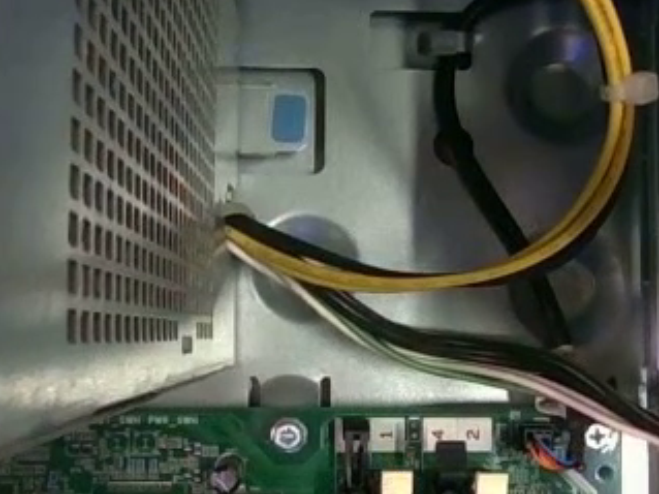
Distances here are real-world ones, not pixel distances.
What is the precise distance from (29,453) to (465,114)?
0.436ft

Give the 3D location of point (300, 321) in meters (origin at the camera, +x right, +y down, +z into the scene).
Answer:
(-0.007, 0.018, 0.202)

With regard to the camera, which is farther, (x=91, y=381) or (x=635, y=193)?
(x=635, y=193)

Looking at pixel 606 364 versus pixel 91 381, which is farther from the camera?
pixel 606 364

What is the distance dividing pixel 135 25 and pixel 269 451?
0.118 meters

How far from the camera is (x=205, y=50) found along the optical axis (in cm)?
15.4

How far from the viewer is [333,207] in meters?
0.206

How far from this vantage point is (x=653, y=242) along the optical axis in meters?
0.203

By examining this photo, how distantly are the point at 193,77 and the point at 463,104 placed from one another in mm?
90

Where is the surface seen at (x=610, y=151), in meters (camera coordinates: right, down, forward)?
(0.048, -0.016, 0.138)

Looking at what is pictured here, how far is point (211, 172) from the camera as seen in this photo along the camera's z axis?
162mm

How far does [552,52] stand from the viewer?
0.687 ft

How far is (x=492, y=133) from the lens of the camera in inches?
8.19

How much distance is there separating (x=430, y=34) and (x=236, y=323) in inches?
3.44

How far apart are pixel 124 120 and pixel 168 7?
0.109 feet

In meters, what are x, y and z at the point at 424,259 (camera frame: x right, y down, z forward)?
(0.024, 0.003, 0.204)

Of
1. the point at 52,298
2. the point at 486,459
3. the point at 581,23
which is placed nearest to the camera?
the point at 52,298

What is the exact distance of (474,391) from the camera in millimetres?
196

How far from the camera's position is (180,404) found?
0.634ft

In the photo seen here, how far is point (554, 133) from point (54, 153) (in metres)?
0.163

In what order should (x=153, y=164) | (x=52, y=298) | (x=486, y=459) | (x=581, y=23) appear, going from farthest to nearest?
(x=581, y=23) > (x=486, y=459) > (x=153, y=164) > (x=52, y=298)

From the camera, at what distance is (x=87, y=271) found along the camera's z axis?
3.02 inches

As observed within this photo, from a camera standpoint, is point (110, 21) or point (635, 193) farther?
point (635, 193)
